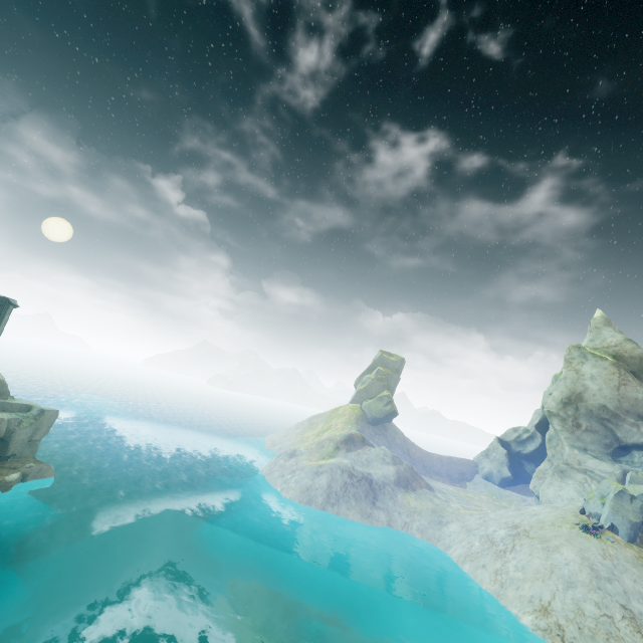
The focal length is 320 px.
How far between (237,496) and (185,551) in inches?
443

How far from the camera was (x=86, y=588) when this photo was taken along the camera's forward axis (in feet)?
87.2

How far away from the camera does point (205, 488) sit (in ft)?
159

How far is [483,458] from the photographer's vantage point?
2315 inches

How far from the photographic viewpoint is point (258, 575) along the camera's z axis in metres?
30.0

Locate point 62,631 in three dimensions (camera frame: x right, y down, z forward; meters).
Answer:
(-17.62, 21.10, 21.89)

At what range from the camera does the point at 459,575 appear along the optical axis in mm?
29812

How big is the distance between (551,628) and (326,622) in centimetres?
1628

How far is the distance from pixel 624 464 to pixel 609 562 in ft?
50.1

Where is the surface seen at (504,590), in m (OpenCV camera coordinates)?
(15.04, 22.05, 26.38)

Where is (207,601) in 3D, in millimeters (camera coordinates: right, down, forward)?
(-9638, 23648, 27172)

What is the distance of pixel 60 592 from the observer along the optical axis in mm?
26984

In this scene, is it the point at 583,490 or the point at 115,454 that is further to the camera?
the point at 115,454

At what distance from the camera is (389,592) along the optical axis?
91.1ft

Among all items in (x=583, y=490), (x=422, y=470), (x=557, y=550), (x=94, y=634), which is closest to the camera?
(x=94, y=634)

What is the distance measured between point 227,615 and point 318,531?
1095cm

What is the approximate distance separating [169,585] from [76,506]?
23847 millimetres

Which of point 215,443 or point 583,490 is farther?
point 215,443

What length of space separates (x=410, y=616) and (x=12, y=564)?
30078 mm

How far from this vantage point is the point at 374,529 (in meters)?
35.5

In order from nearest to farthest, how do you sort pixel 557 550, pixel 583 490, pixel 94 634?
pixel 94 634
pixel 557 550
pixel 583 490

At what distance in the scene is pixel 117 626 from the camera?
23406mm
